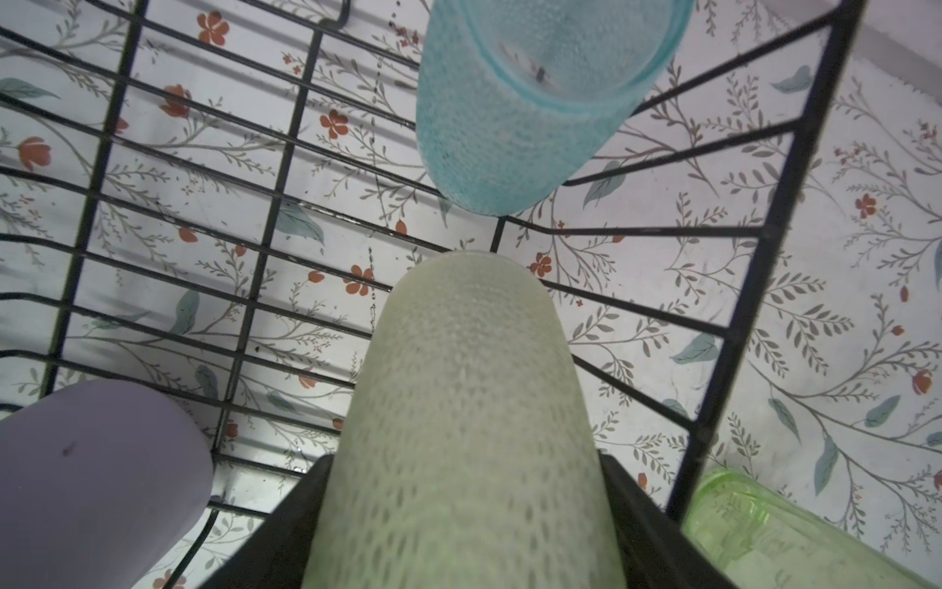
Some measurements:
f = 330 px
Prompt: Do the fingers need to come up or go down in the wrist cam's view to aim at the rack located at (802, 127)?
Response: up

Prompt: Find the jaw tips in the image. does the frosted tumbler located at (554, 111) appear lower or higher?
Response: higher

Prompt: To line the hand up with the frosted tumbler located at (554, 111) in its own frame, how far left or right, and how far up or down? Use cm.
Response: right by 2.1 and up by 8.7

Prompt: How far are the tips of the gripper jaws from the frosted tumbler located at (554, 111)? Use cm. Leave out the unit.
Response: 9.2

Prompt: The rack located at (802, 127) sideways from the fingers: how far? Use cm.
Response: right by 8.5

